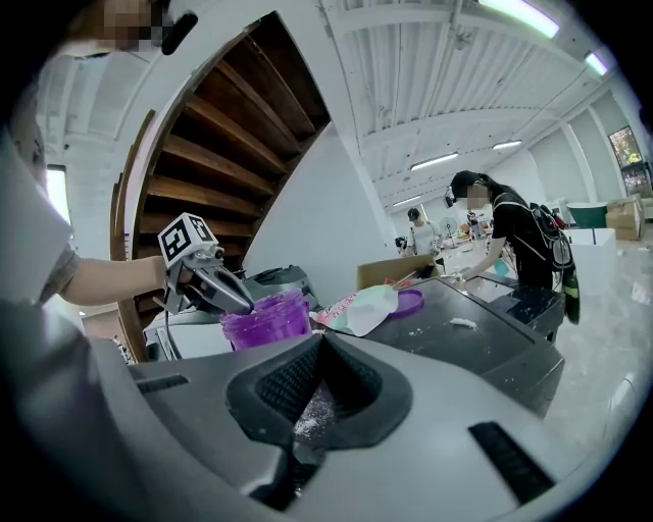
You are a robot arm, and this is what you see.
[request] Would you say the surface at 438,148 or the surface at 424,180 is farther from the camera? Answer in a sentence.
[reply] The surface at 424,180, it's more distant.
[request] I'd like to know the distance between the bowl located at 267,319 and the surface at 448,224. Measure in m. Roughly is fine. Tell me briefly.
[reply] Looks like 6.1 meters.
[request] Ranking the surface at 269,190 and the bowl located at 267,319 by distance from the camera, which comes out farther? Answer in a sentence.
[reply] The surface at 269,190 is further.
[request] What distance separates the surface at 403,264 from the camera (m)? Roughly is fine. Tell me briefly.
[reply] 1.0 meters from the camera.
